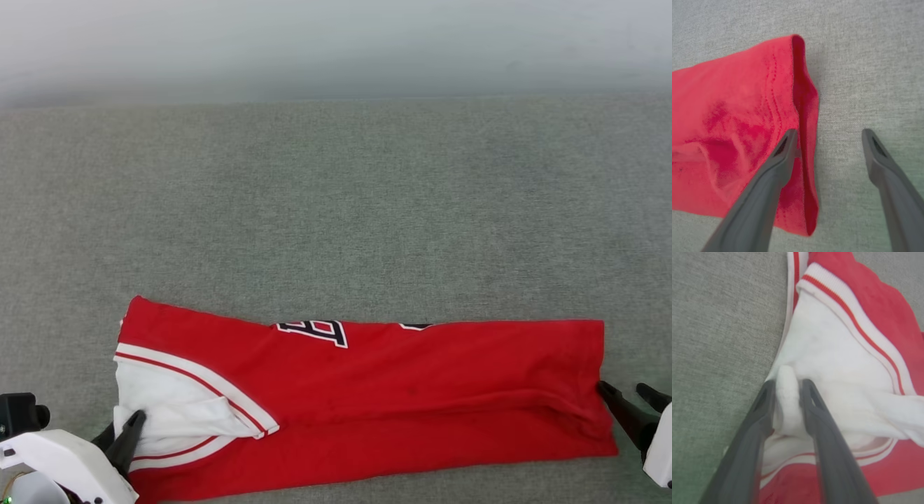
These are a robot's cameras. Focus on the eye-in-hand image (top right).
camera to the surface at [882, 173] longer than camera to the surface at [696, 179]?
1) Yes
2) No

2)

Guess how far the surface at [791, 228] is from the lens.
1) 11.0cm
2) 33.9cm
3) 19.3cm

1)

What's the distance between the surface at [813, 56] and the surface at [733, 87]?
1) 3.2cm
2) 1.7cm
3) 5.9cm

3)

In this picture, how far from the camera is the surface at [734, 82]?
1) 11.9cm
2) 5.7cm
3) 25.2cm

1)

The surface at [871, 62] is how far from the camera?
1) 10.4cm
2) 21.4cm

1)

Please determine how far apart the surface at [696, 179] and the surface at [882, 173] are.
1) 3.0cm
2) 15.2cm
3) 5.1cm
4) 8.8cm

2)

